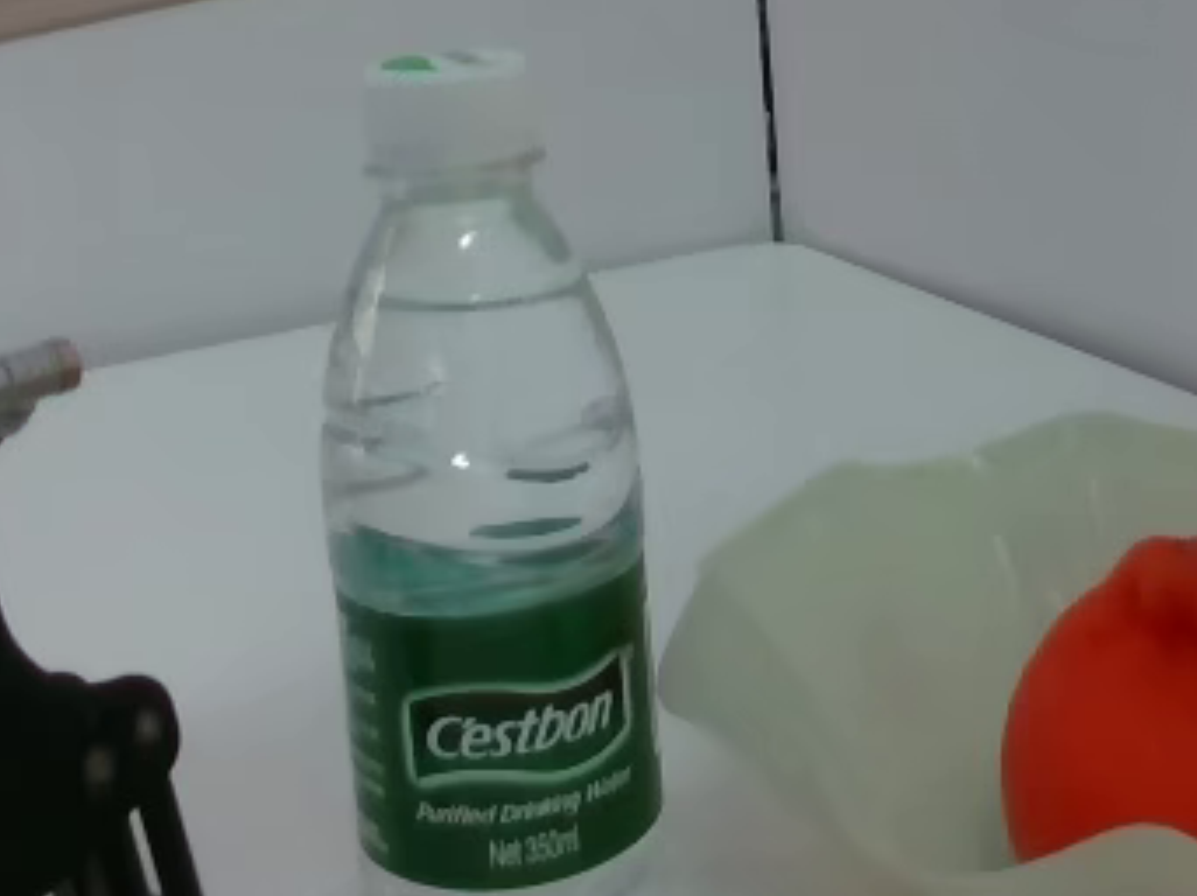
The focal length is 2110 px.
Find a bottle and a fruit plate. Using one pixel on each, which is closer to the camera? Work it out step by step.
Bottle: at (488, 544), depth ≈ 38.2 cm
Fruit plate: at (852, 642), depth ≈ 47.9 cm
Depths: 38.2 < 47.9
Closer: bottle
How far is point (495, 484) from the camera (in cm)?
38.2
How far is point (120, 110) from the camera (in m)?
0.849
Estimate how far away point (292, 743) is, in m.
0.516
